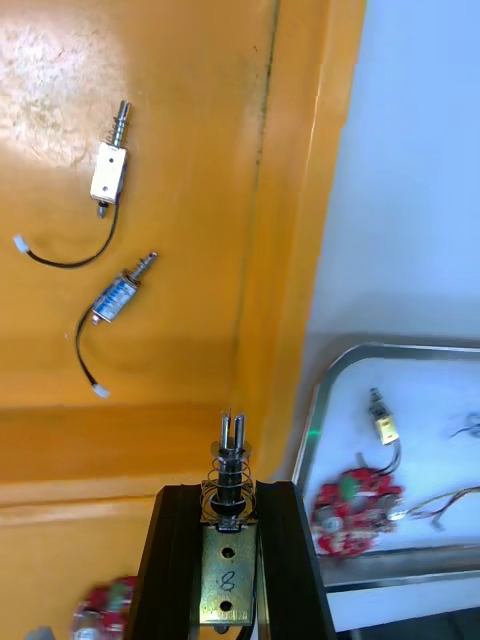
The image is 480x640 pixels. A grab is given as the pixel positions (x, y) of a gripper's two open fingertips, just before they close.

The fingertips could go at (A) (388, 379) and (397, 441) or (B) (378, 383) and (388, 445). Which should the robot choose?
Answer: B

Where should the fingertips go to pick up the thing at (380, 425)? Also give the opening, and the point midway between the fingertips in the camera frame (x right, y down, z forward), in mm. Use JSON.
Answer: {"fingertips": [[357, 425], [399, 409]], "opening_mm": 38, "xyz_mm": [124, 90, 327]}

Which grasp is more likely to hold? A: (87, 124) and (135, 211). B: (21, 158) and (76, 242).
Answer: A

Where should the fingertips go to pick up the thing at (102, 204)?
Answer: [[80, 150], [144, 171]]

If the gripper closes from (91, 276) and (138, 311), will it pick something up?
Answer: Yes

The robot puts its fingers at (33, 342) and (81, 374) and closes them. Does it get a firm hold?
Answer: No

